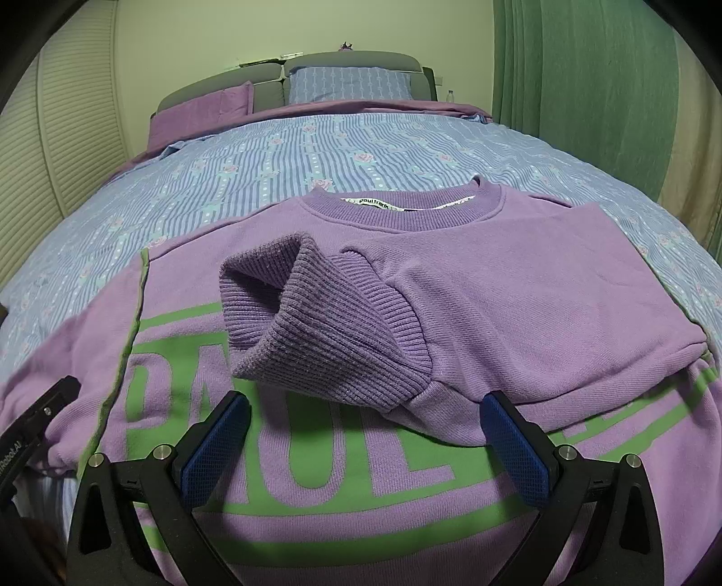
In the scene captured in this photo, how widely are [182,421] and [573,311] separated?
18.7cm

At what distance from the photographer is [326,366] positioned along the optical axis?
0.276 feet

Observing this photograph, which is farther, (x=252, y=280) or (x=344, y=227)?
(x=344, y=227)

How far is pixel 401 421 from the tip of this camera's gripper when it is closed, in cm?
3.7

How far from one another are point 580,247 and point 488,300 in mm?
110

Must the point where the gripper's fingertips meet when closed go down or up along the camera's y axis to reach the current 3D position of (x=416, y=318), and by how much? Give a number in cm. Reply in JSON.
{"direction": "up", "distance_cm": 3.3}

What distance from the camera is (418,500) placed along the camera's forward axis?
0.075 metres

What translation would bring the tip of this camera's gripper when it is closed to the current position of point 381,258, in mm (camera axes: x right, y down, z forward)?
(6, -61, 3)

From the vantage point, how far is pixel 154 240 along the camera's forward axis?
0.181m

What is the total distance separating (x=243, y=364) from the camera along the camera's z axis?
79 mm

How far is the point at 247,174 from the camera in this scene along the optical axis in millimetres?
256

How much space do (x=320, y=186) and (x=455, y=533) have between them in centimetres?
22.9

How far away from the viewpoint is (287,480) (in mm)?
80

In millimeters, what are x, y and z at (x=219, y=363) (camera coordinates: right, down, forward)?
(-64, 23, 108)

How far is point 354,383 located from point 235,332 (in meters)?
0.048

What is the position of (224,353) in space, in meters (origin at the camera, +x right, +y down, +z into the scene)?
(-0.063, 0.019, 0.112)

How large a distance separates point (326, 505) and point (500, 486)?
61mm

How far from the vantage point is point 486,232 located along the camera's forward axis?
0.157 m

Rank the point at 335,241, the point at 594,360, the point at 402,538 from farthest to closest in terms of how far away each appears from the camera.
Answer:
the point at 335,241
the point at 594,360
the point at 402,538

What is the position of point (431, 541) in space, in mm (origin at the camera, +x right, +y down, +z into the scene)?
(21, 75, 65)

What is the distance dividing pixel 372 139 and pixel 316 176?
0.554ft

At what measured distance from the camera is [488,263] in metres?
0.136

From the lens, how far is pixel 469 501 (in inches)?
2.90

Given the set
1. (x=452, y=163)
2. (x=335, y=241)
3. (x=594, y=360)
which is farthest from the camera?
(x=452, y=163)

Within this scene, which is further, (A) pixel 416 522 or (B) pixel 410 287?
(B) pixel 410 287

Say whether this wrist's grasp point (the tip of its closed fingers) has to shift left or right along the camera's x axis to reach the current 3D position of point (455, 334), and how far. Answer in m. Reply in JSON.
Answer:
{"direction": "right", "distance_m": 0.033}

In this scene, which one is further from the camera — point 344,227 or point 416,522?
point 344,227
